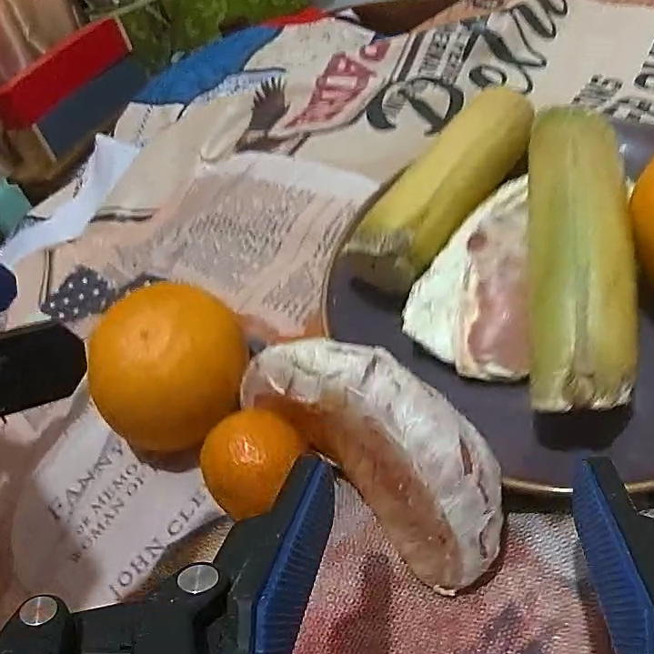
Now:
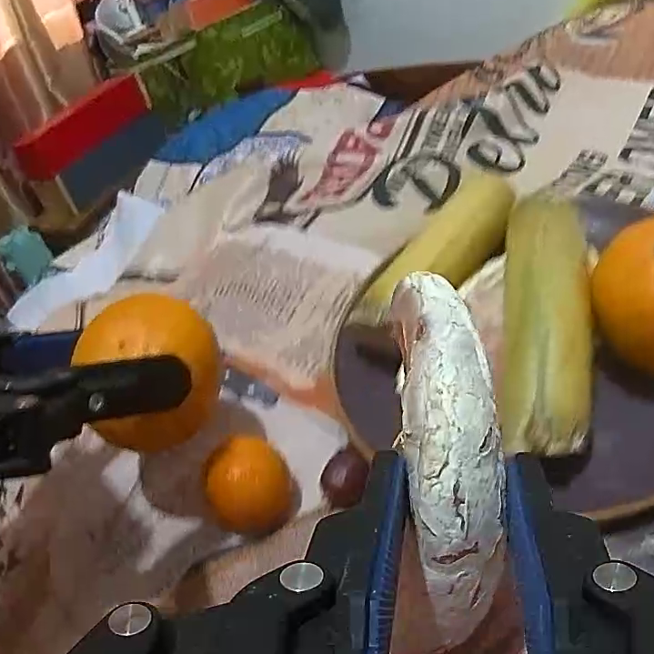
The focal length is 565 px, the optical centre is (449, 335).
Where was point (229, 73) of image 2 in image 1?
[212, 13]
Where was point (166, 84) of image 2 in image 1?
[148, 27]
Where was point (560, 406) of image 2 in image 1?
[605, 352]
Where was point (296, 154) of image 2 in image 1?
[282, 80]
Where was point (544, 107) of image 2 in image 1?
[551, 31]
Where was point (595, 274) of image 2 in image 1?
[634, 198]
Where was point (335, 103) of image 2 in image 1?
[322, 38]
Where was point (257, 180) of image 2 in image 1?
[239, 109]
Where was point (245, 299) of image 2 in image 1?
[224, 234]
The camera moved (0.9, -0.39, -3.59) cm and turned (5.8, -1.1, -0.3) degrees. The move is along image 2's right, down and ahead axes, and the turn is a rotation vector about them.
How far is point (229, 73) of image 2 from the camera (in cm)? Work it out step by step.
In image 1: (212, 13)
Lens distortion: too large to triangulate
Estimated depth ≈ 134.1 cm
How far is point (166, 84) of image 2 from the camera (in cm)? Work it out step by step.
In image 1: (148, 27)
Lens distortion: too large to triangulate
Estimated depth ≈ 138.7 cm
